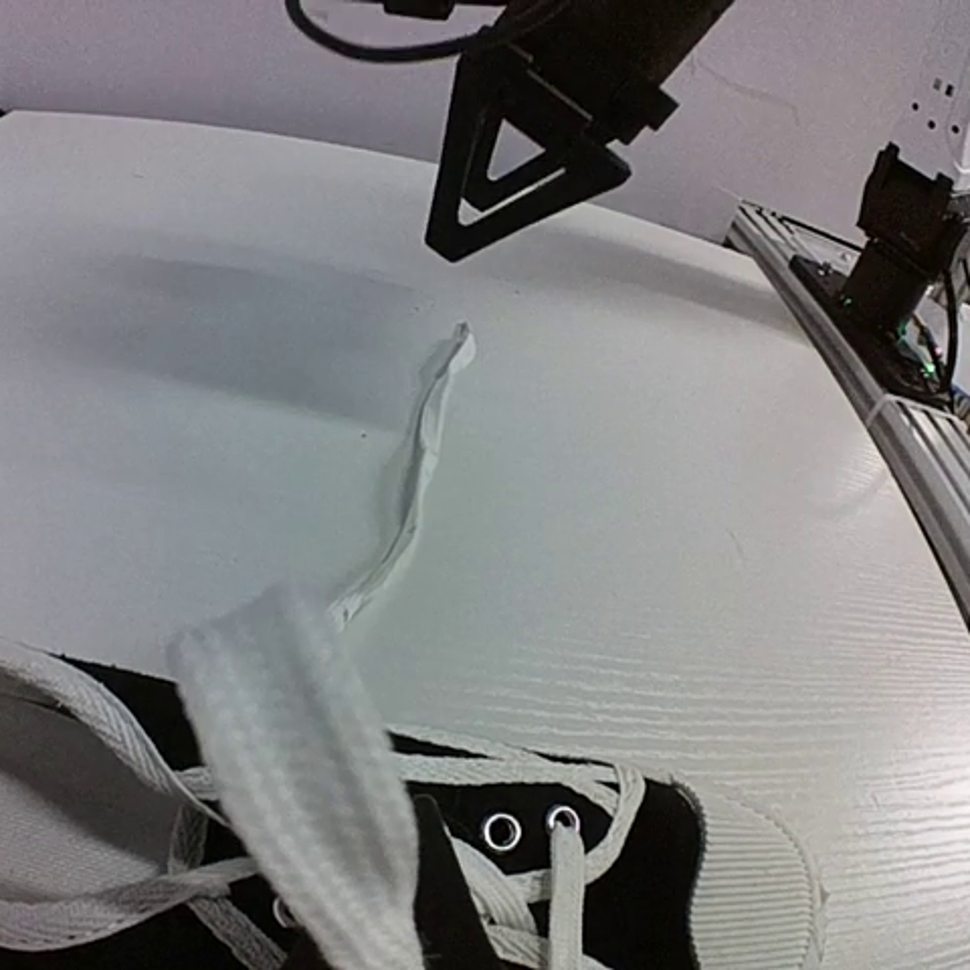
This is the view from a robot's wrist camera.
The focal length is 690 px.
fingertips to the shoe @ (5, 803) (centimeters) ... 9
